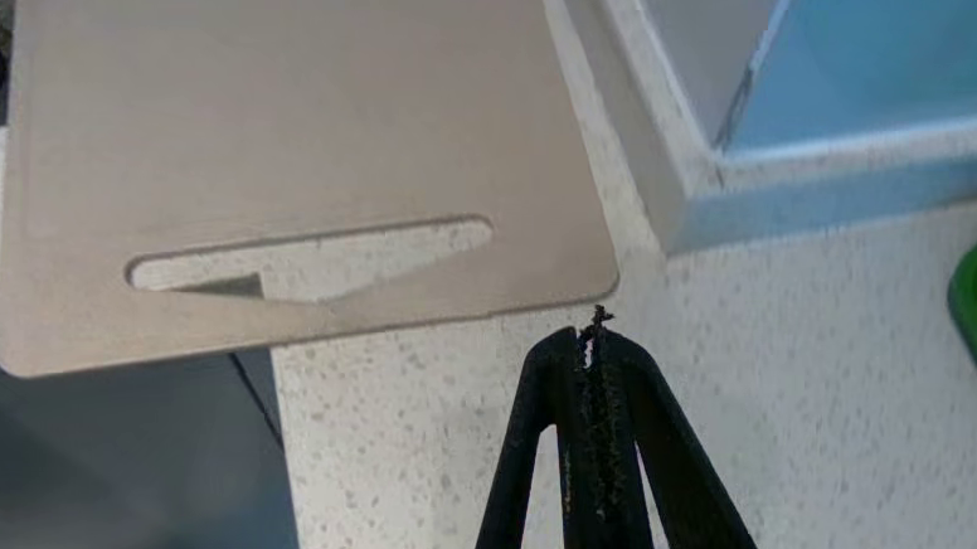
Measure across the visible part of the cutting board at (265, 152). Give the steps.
Actual span ~ 25.4 cm
Opposite edges: (9, 152), (584, 152)
Apparent span = 584 - 9 = 575 px
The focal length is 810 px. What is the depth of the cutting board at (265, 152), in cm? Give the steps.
Distance = focal length * actual span / apparent span = 810 * 25.4 / 575 = 35.8 cm
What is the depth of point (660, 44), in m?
0.33
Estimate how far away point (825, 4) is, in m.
0.26
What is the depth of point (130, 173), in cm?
35.2
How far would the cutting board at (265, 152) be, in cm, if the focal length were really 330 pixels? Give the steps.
Distance = focal length * actual span / apparent span = 330 * 25.4 / 575 = 14.6 cm
